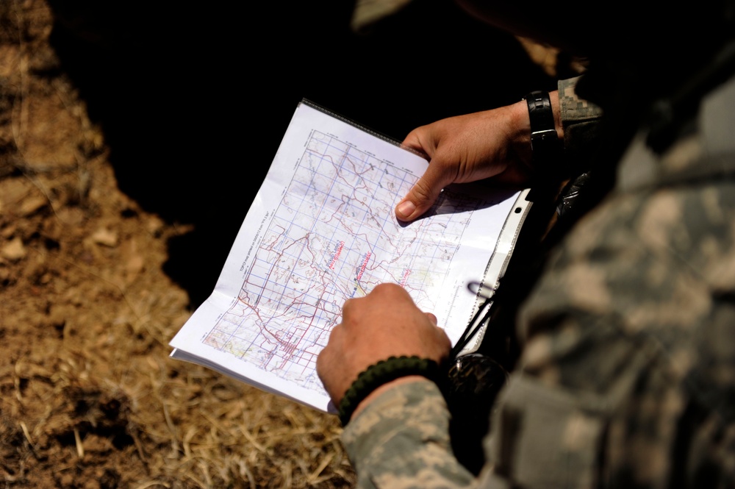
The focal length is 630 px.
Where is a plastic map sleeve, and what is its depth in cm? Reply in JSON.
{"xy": [340, 254], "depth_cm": 48.4}
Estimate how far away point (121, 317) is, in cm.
64.3
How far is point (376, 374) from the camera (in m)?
0.40
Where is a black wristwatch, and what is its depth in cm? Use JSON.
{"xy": [542, 129], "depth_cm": 49.6}
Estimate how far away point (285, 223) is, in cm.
48.3
